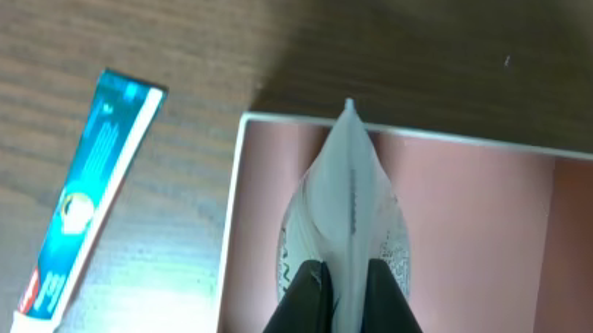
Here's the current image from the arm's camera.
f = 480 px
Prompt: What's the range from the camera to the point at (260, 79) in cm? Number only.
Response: 26.0

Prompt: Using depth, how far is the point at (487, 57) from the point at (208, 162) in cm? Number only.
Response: 17.3

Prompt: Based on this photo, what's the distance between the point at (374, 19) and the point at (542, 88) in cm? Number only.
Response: 11.3

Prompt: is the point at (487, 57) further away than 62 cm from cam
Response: no

